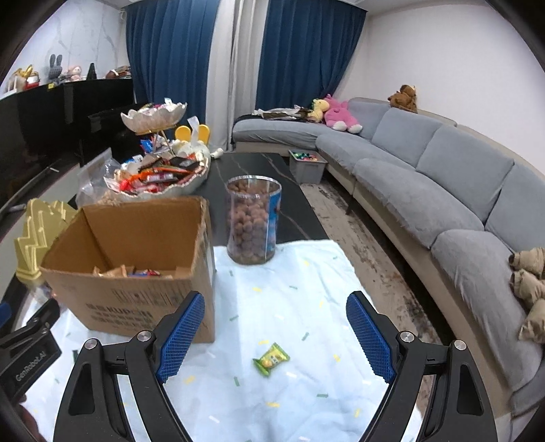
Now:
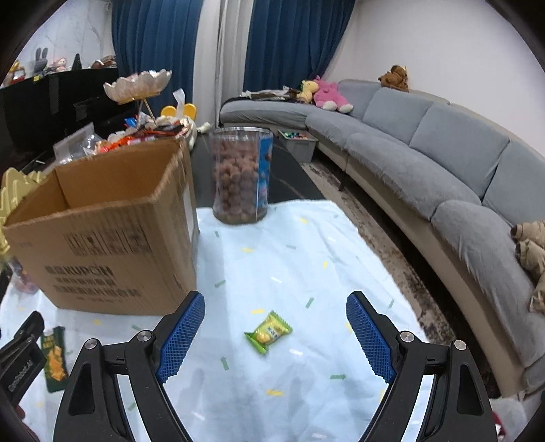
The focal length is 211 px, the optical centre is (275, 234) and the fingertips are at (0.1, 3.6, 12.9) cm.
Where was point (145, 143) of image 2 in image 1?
[168, 192]
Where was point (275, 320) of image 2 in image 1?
[277, 350]
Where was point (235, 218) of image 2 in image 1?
[247, 260]
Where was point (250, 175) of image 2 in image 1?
[261, 226]
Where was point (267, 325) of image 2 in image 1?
[270, 353]
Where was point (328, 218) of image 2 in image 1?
[328, 260]
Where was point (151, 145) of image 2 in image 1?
[175, 201]
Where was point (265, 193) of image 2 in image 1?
[274, 239]
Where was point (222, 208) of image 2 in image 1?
[235, 250]
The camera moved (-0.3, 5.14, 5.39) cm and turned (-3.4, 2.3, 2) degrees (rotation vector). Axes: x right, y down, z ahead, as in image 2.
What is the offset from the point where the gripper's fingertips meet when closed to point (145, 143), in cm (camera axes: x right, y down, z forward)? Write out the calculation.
Same point in image 1: (168, 192)
Lens distortion: too large to triangulate
Depth ≈ 20.3 cm
Right of the camera ≈ -15.8 cm
Down from the camera ≈ -11.0 cm
Offset = (right, down, depth) - fingertips = (-15.8, -11.0, 20.3) - (0.1, 3.6, 12.9) = (-15.9, -14.6, 7.4) cm
Between the fingers? no
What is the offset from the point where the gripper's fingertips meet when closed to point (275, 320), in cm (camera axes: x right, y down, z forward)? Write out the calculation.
Same point in image 1: (277, 350)
Lens distortion: too large to triangulate
Depth ≈ 20.8 cm
Right of the camera ≈ 0.0 cm
Down from the camera ≈ 9.0 cm
Offset = (right, down, depth) - fingertips = (0.0, 9.0, 20.8) - (0.1, 3.6, 12.9) = (-0.1, 5.4, 7.9) cm
Between the fingers? no
